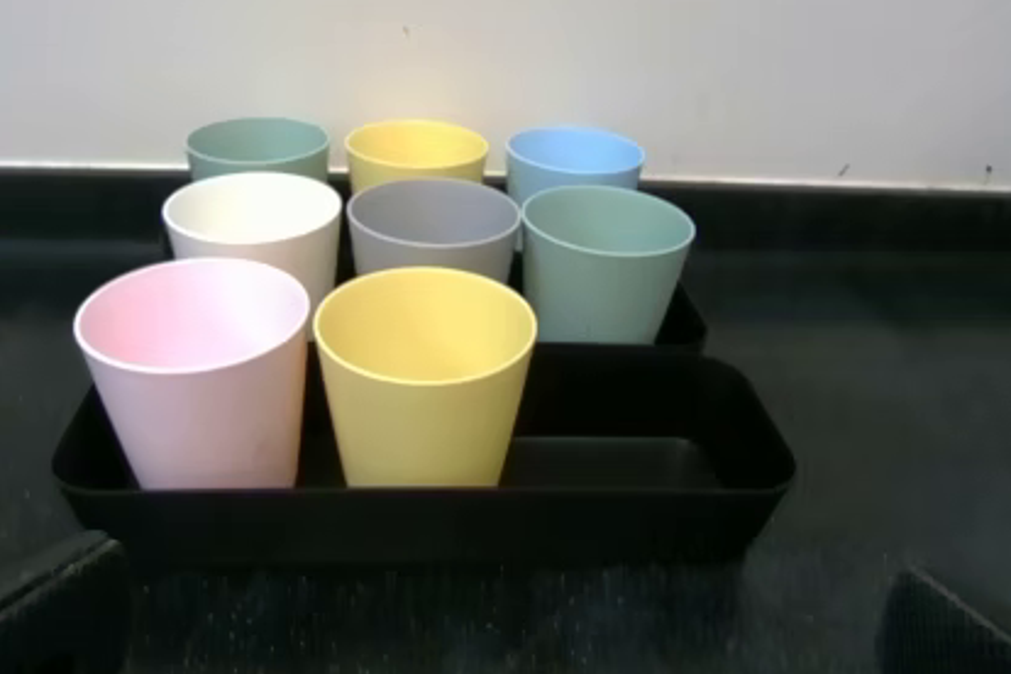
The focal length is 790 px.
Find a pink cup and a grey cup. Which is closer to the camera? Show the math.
Pink cup: at (191, 328), depth ≈ 29.6 cm
Grey cup: at (428, 221), depth ≈ 36.4 cm
Comparison: 29.6 < 36.4
Closer: pink cup
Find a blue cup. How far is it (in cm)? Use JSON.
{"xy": [575, 145], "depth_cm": 44.7}
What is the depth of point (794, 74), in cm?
47.3
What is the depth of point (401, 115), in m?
0.469
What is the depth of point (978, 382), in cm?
41.7
